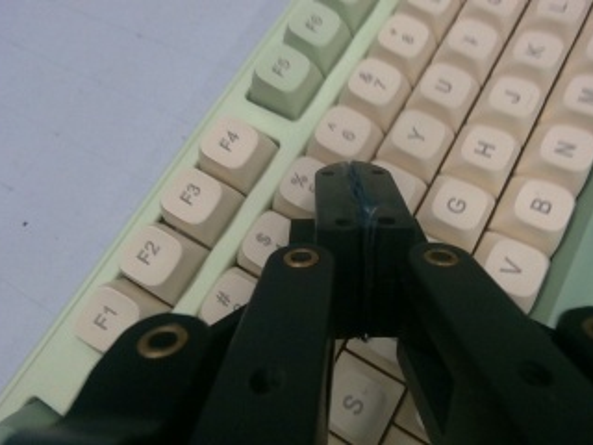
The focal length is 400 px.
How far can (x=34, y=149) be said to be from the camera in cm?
18.6

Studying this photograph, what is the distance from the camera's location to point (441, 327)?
0.063 metres

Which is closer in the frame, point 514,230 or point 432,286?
point 432,286

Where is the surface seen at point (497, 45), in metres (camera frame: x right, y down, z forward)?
(0.062, -0.055, 0.120)

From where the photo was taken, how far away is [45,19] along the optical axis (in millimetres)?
217

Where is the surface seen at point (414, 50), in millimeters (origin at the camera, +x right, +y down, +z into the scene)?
(36, -52, 120)

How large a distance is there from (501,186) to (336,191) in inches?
1.92

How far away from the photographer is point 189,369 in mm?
58

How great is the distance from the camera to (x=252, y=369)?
0.054 meters

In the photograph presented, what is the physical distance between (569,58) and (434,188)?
0.062 m

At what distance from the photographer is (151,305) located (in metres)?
0.109

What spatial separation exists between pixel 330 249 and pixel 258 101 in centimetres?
6.8

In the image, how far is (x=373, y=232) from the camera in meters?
0.080

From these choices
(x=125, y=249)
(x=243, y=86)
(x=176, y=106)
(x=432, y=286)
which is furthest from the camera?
(x=176, y=106)

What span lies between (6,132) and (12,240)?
5.6 centimetres

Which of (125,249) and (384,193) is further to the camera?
(125,249)

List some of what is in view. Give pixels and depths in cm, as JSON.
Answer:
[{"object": "keyboard", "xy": [480, 139], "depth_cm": 10.9}]

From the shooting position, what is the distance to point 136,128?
17.8cm
